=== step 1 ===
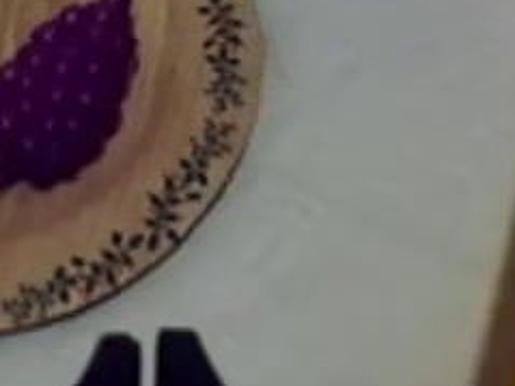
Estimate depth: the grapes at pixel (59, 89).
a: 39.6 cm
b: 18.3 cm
a
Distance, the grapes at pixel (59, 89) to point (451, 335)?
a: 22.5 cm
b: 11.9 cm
a
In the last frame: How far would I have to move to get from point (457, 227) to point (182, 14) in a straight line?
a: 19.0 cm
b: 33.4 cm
a
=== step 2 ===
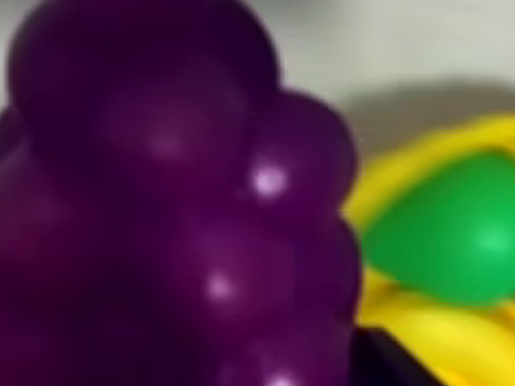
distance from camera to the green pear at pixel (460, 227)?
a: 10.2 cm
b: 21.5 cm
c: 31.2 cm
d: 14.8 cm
c
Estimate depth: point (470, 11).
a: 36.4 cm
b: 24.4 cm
a
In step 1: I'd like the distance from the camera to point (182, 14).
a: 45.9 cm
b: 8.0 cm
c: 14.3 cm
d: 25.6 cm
a
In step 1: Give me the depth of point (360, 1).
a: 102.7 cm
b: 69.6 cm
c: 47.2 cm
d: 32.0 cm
c
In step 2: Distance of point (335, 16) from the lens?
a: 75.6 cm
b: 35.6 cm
b
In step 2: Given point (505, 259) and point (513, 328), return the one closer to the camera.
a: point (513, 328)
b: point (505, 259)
b
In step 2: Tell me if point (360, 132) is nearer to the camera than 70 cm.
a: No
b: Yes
b
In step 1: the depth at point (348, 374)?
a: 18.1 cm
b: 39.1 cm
b
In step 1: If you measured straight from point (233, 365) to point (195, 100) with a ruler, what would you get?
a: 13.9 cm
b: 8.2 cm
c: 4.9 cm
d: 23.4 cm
a
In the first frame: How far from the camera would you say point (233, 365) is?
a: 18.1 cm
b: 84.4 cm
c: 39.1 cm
c
